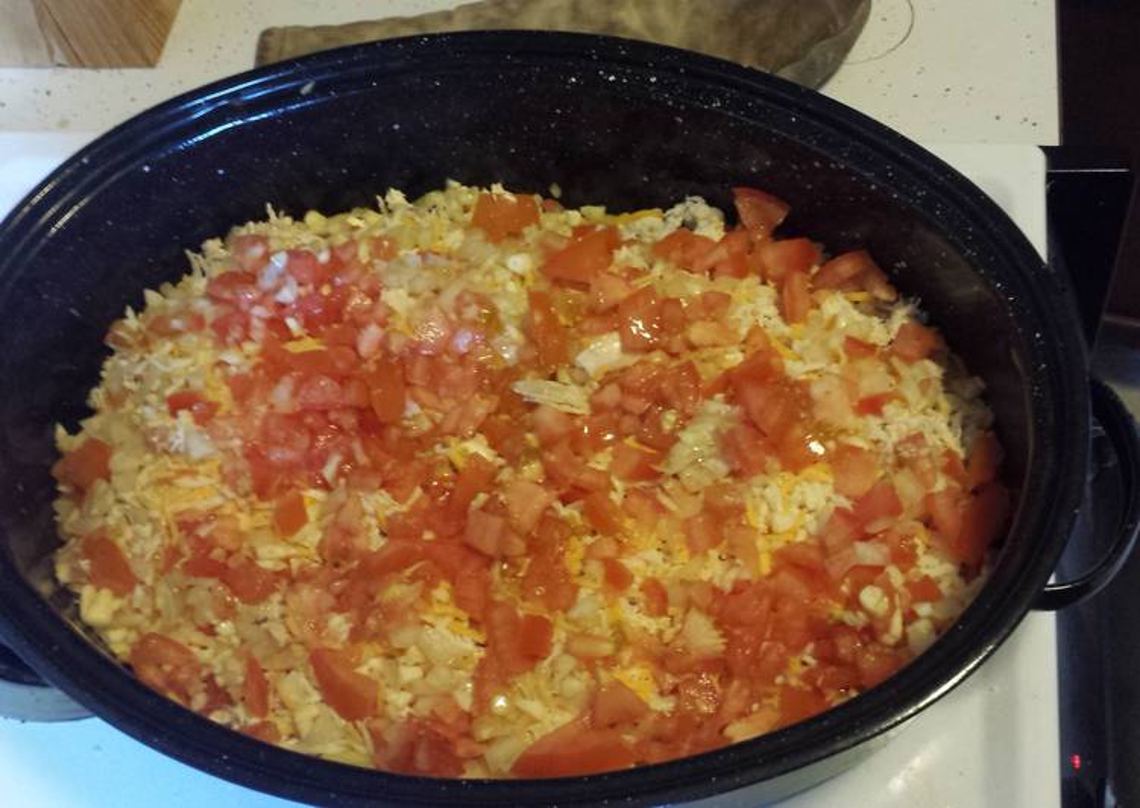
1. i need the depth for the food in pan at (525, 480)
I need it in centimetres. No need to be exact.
Roughly 64 centimetres from the viewpoint.
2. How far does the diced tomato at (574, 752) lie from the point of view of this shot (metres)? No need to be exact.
It's 0.58 metres away.
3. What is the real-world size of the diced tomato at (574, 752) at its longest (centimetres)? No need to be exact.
around 4 centimetres
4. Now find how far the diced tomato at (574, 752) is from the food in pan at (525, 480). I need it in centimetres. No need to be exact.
It comes to 11 centimetres.
